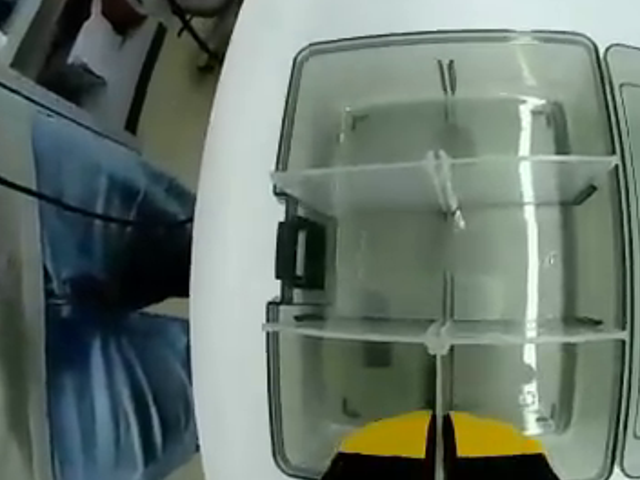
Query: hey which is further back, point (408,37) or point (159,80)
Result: Point (159,80)
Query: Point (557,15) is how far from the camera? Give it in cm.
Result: 14.8 centimetres
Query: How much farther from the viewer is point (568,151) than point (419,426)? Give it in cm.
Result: 4.5 centimetres
